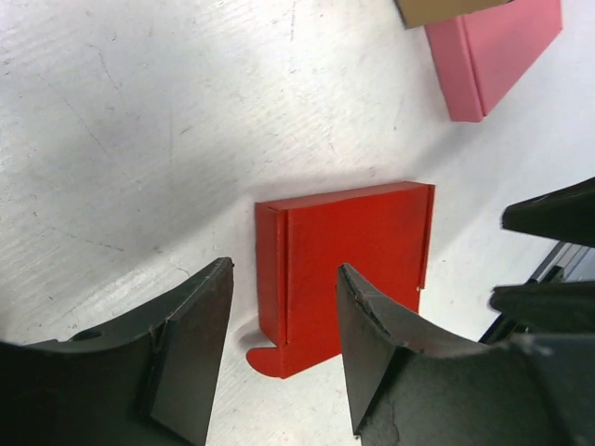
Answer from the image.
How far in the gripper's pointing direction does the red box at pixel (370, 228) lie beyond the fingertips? 6.4 centimeters
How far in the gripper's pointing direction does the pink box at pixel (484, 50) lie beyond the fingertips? 17.1 centimeters
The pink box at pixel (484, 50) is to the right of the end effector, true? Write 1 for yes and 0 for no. 1
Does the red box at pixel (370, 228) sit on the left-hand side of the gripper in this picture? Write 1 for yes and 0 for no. 0
